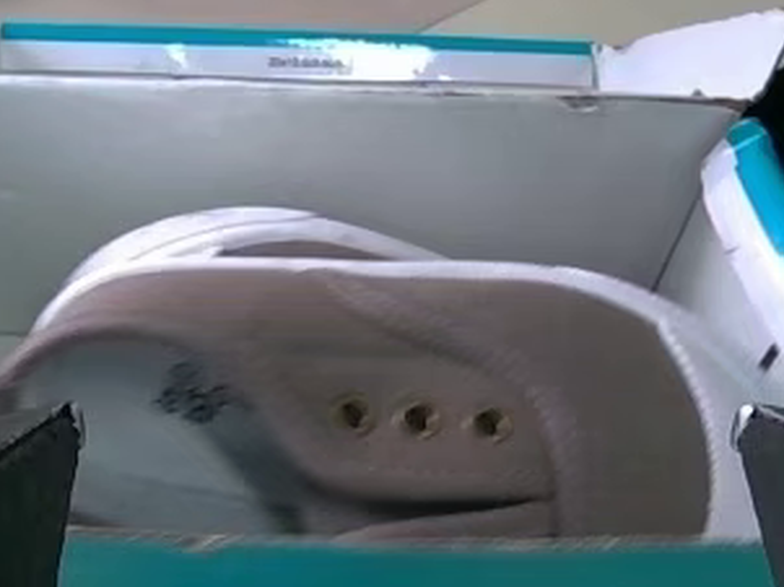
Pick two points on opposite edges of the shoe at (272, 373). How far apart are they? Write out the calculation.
Physical size ≈ 14.6 cm
Edges: (7, 361), (754, 396)
Size in pixels = √((754 − 7)² + (396 − 361)²) = 748 px
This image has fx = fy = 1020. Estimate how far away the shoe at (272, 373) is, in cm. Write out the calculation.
Depth = focal length × physical size / size in pixels = 1020 × 14.6 / 748 = 19.9 cm
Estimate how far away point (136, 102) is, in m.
0.229
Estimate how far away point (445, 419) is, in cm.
19.5
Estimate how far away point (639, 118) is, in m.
0.241
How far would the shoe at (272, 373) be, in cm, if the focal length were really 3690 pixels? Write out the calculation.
Depth = focal length × physical size / size in pixels = 3690 × 14.6 / 748 = 72.0 cm
